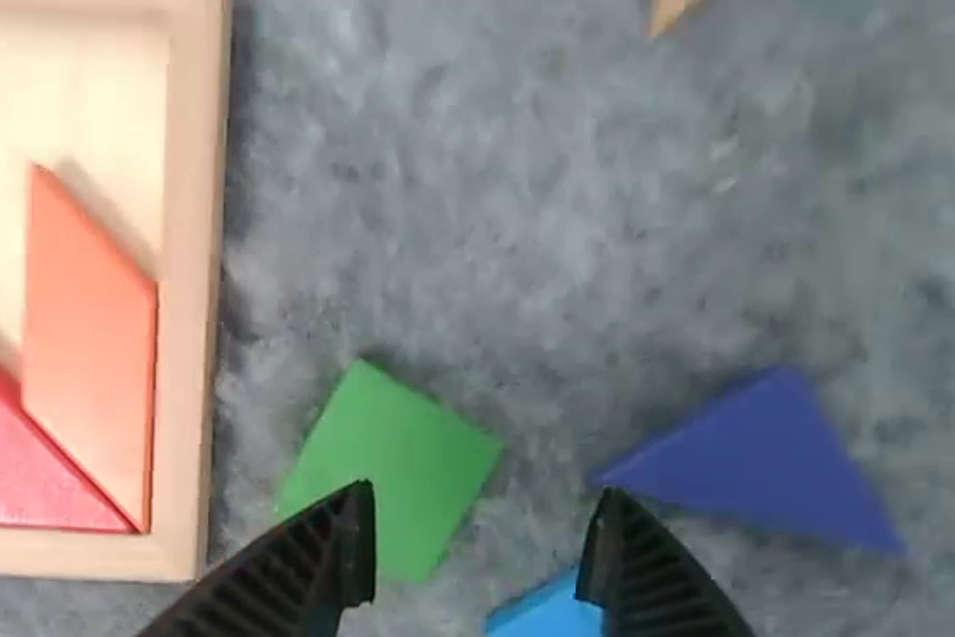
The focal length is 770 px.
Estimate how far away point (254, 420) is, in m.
0.162
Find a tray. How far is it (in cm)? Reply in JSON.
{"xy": [195, 307], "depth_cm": 15.0}
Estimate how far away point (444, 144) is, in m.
0.156
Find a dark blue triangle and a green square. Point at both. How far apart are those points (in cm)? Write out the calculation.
Dark blue triangle: at (752, 459), depth ≈ 15.7 cm
Green square: at (388, 466), depth ≈ 15.6 cm
Difference across the image ≈ 7.4 cm
Depth difference = 15.7 − 15.6 = 0.1 cm
Total distance = √(difference across the image² + depth difference²) = √(7.4² + 0.1²) = 7.4 cm
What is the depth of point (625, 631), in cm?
9.5
